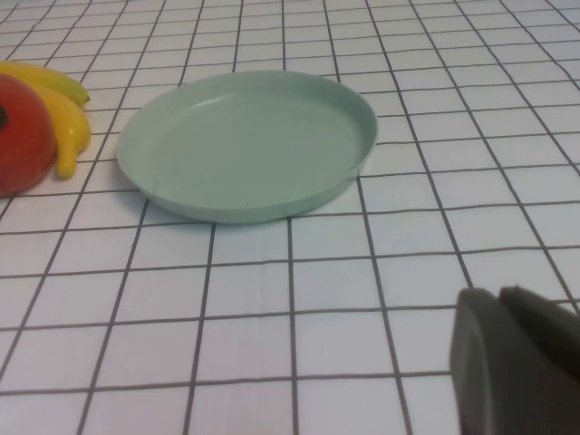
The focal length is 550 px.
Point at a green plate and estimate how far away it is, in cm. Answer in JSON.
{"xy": [244, 144], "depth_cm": 41.5}
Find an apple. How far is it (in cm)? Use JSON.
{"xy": [23, 135], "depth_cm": 35.3}
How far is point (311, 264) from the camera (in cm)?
31.9
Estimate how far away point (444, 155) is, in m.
0.398
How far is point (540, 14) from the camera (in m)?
0.586
